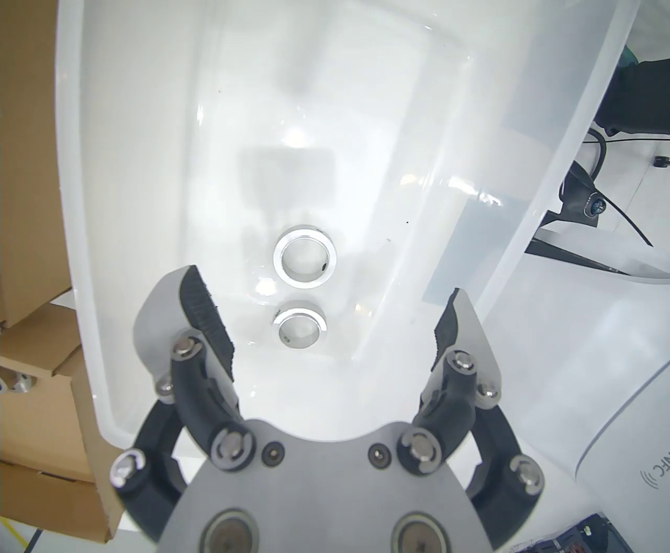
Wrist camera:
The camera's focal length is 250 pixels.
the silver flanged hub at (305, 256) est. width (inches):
1.9
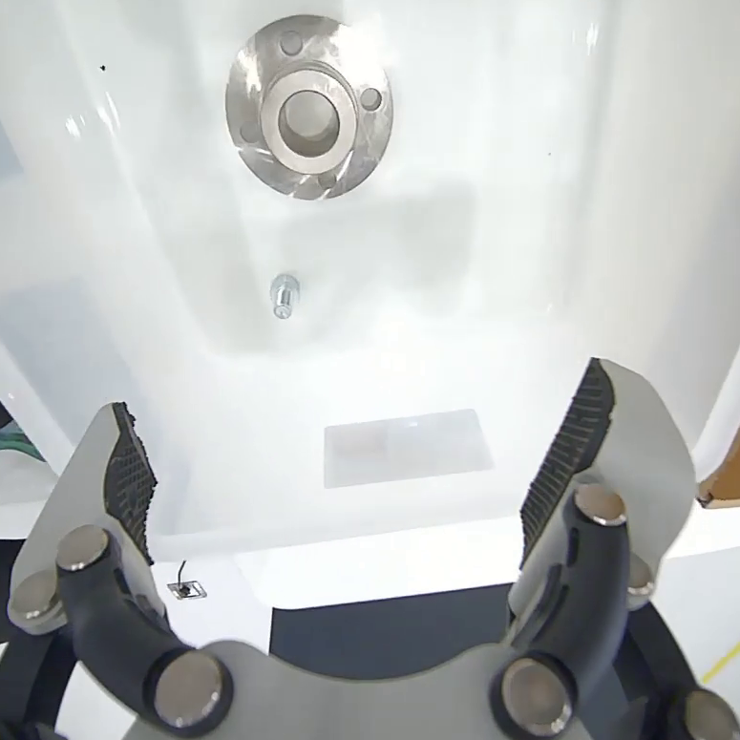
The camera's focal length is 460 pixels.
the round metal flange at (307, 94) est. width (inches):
2.2
